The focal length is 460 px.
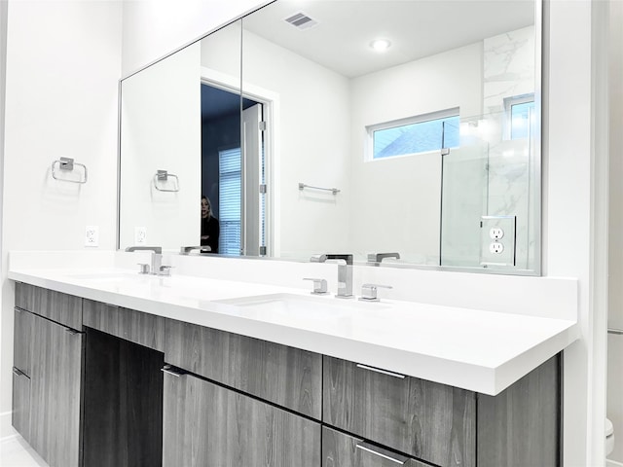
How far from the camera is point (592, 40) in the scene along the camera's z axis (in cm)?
111

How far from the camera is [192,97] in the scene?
2336mm

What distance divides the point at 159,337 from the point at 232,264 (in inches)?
27.1

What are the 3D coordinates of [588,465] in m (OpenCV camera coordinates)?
(0.66, 0.55, 1.11)

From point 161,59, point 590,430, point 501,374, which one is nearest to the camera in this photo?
point 501,374

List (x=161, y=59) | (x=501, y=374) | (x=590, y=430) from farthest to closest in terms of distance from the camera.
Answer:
(x=161, y=59) → (x=590, y=430) → (x=501, y=374)

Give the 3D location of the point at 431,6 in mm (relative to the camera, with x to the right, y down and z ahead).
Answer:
(371, -702, 1431)

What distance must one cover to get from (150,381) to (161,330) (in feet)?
2.39

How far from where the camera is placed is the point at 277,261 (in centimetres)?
185

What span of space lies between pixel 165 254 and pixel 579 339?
1916 millimetres

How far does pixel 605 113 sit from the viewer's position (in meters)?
1.12

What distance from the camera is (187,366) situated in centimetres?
127

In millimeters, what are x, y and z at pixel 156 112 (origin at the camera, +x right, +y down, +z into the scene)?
(-864, -675, 2580)

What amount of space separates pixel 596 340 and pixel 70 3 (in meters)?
2.93

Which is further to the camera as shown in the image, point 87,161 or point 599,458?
point 87,161

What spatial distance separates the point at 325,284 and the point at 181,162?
122cm

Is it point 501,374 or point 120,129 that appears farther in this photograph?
point 120,129

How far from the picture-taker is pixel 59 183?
2.54 m

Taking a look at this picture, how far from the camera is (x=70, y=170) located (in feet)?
8.46

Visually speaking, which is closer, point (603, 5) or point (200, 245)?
point (603, 5)

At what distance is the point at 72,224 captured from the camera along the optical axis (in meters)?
2.59

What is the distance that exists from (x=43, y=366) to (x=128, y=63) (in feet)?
5.72

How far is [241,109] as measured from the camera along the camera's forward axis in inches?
80.6
